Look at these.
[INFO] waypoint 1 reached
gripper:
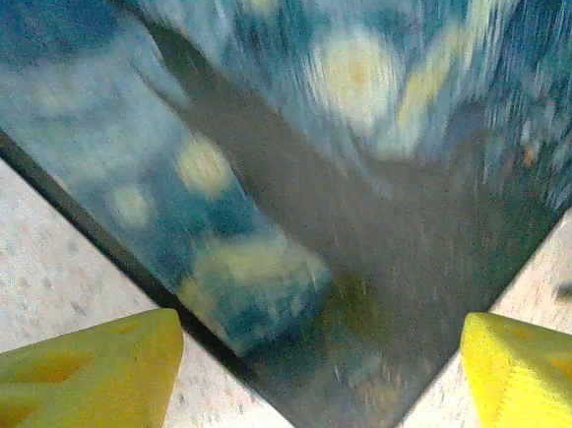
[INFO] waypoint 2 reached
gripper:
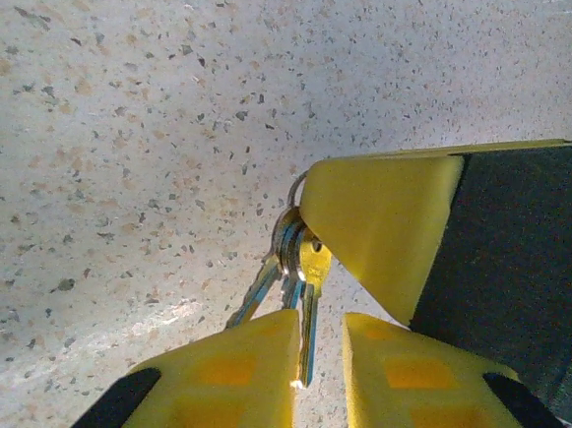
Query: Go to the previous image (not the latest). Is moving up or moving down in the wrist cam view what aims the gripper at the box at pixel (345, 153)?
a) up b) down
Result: a) up
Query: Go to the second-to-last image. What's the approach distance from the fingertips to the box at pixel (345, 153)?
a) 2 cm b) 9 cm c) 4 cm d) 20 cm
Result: c) 4 cm
